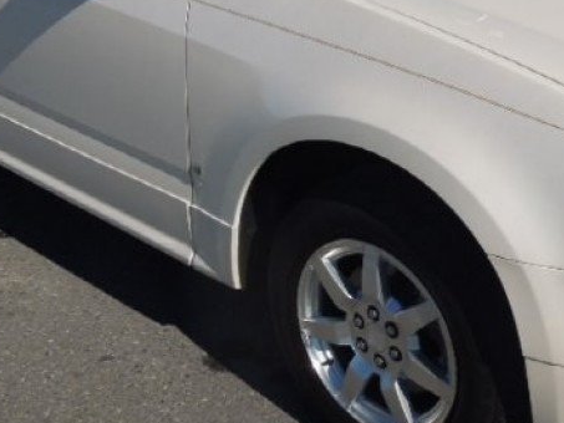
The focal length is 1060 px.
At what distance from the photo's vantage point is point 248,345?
3.46m

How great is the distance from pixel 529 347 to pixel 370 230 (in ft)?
1.57

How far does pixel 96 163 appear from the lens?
3358mm

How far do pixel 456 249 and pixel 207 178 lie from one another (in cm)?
84

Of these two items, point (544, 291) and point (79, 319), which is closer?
point (544, 291)

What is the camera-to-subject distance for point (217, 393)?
3197mm

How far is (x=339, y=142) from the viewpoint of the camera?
252cm

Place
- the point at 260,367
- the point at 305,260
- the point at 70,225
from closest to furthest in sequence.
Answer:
the point at 305,260 → the point at 260,367 → the point at 70,225

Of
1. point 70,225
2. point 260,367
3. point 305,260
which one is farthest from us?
point 70,225

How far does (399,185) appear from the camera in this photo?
2.51m

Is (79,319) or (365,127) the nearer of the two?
(365,127)

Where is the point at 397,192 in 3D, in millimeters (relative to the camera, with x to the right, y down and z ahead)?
(274, -46, 2502)

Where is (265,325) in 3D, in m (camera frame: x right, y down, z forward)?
(-0.05, 0.37, 3.55)

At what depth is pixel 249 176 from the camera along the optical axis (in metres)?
2.79

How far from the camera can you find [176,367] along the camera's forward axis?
11.0ft

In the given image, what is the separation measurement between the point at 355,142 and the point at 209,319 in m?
1.35

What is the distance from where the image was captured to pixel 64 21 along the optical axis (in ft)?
10.7

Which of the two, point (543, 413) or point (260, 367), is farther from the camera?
point (260, 367)

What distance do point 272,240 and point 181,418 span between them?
59 centimetres

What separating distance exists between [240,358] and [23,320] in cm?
78

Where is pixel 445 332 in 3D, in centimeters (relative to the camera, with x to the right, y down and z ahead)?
(38, 28, 246)

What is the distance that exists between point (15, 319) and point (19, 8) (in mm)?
1031

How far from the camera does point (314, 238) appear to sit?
270cm
